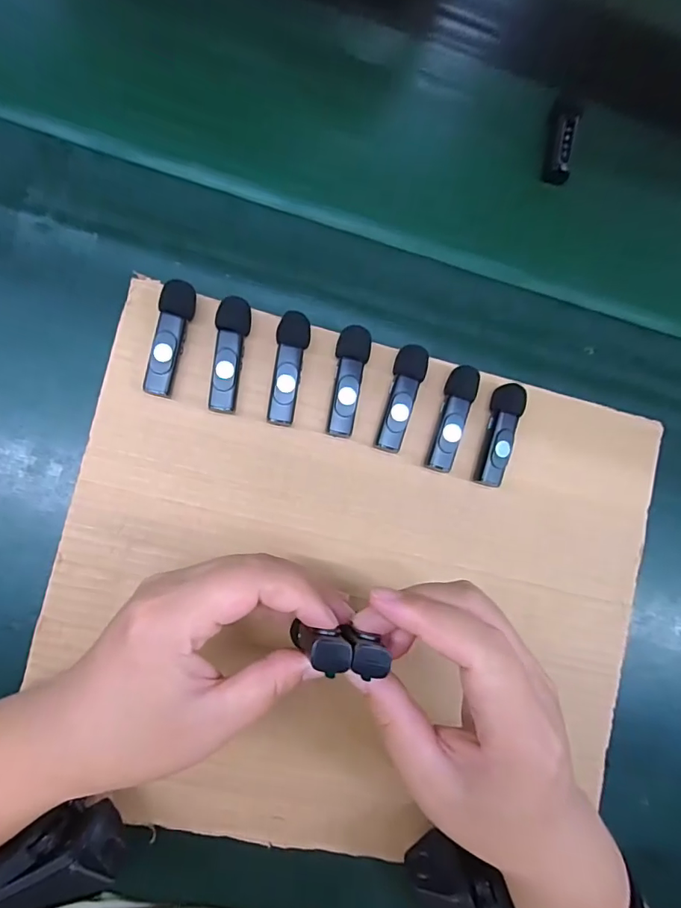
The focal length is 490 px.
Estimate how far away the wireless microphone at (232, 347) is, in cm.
28.4
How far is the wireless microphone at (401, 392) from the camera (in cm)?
29.6
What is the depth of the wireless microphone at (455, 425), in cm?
30.0
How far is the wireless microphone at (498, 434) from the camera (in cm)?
30.3
